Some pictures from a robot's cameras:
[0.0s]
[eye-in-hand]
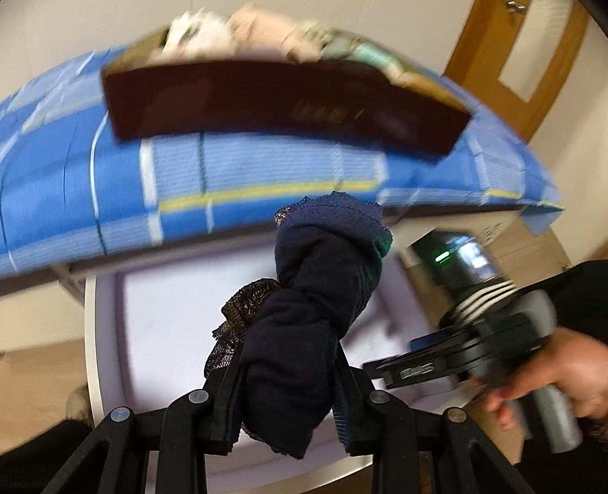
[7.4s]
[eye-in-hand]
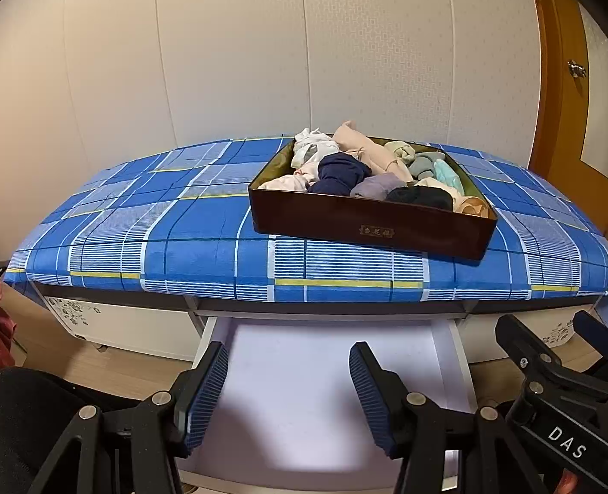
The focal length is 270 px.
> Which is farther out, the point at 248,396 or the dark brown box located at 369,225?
the point at 248,396
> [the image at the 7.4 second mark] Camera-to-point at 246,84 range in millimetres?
578mm
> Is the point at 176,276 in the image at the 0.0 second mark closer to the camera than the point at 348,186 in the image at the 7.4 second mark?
no
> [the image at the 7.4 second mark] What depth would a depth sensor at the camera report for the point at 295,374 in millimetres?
425mm
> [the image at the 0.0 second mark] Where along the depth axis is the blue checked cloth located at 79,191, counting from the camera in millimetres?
121mm
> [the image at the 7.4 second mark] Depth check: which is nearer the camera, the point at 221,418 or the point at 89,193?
the point at 221,418
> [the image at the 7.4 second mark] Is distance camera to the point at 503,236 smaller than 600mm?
yes
